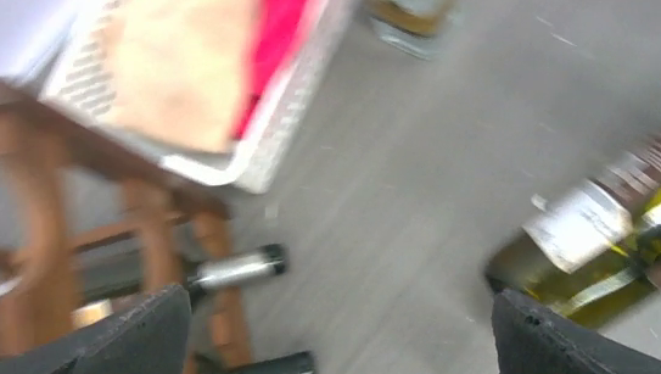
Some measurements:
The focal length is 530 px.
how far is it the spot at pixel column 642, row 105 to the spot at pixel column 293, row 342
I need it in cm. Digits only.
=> 36.7
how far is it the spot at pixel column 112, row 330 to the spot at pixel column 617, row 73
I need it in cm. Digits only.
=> 48.1
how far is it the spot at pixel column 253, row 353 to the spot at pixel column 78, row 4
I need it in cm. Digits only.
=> 45.0
